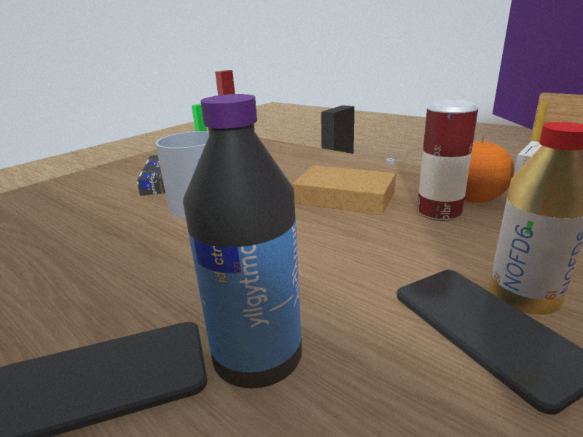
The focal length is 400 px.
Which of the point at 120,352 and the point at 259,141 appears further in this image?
the point at 120,352

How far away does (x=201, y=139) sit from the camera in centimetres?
55.4

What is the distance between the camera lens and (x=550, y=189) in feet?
0.923

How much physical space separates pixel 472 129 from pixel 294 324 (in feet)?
0.995

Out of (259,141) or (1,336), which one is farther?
(1,336)

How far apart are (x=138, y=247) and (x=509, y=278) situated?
1.234 ft

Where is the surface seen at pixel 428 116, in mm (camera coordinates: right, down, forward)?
(152, -113, 441)

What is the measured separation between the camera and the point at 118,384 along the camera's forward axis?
26.8cm

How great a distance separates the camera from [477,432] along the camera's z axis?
23.3 cm

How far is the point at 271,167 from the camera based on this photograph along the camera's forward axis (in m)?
0.226

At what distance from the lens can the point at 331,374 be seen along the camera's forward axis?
0.277m

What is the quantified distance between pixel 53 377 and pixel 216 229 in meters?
0.173

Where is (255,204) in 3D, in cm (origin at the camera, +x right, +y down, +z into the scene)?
(-2.0, -0.8, 21.5)

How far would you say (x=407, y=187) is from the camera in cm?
57.7

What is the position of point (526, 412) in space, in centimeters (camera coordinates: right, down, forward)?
(14.4, 11.9, 24.3)

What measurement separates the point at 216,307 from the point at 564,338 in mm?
249

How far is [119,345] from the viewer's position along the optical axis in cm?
30.1

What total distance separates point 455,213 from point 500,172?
0.242 feet

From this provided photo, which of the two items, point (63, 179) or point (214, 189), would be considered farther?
point (63, 179)

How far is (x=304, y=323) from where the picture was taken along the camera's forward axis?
325 millimetres

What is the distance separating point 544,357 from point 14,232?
58.2 centimetres

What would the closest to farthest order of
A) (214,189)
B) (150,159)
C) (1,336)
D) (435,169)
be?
1. (214,189)
2. (1,336)
3. (435,169)
4. (150,159)

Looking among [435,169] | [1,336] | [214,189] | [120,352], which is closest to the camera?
[214,189]
